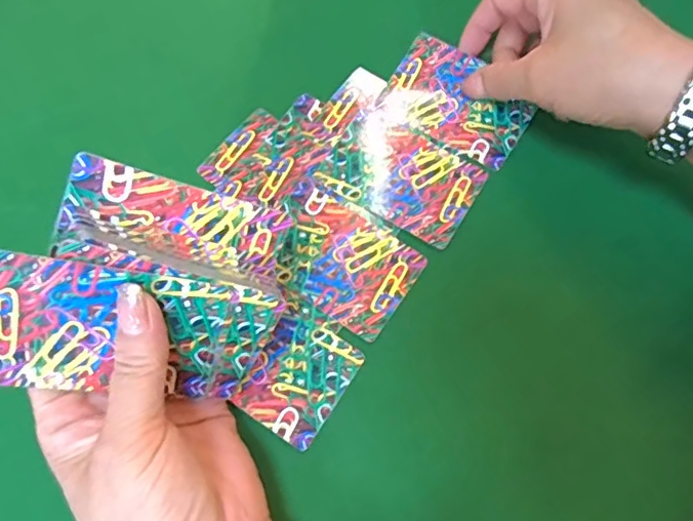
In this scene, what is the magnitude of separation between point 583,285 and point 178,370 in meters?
0.211

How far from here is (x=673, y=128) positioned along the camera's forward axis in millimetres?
256

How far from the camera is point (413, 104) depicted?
1.150 feet

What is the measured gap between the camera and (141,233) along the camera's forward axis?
22.5 centimetres

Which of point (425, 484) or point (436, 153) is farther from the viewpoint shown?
point (436, 153)

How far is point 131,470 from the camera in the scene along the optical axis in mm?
204

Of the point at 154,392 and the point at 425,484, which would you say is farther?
the point at 425,484

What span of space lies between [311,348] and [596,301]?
0.502 ft

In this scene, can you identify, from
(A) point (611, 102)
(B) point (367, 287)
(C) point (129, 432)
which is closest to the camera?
(C) point (129, 432)

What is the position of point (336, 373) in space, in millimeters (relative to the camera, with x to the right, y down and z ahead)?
(-5, 58, 295)

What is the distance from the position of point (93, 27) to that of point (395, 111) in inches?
13.87

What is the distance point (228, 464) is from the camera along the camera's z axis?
0.796 feet

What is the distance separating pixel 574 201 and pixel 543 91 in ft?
0.227

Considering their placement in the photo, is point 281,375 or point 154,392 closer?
point 154,392

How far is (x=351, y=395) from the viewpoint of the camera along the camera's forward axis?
29.1 centimetres

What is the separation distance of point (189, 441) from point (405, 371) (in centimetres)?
11.2

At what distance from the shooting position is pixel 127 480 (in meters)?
0.204

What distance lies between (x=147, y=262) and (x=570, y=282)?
0.216 meters

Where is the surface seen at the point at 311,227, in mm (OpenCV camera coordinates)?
(-20, -19, 323)

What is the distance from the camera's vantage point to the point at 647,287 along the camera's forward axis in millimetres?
308

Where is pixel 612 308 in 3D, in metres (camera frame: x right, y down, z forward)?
(0.140, 0.025, 0.304)

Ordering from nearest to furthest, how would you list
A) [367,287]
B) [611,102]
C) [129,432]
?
[129,432], [611,102], [367,287]

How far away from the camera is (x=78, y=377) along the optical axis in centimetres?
23.5
